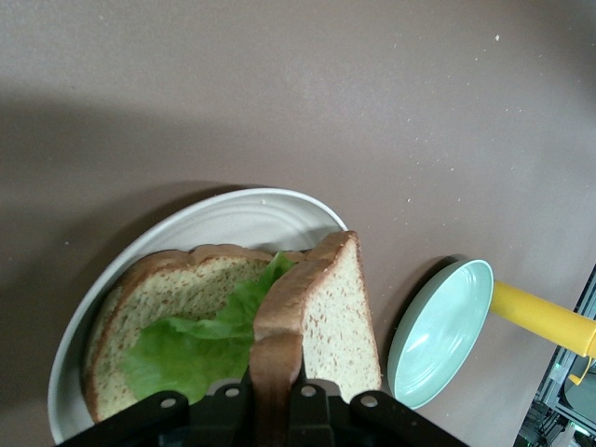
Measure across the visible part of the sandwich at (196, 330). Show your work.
Actual size ≈ 15.1 cm
Opposite edges: (88, 342), (369, 313)
Size in pixels = √((369 − 88)² + (342 − 313)²) = 282 px
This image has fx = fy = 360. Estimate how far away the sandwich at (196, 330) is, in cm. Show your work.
Depth = focal length × actual size ÷ size in pixels = 360 × 15.1 ÷ 282 = 19.3 cm
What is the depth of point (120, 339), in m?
0.178
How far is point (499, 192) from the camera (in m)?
0.475
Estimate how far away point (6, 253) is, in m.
0.155
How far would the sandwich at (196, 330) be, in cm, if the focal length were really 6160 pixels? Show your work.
Depth = focal length × actual size ÷ size in pixels = 6160 × 15.1 ÷ 282 = 329.8 cm
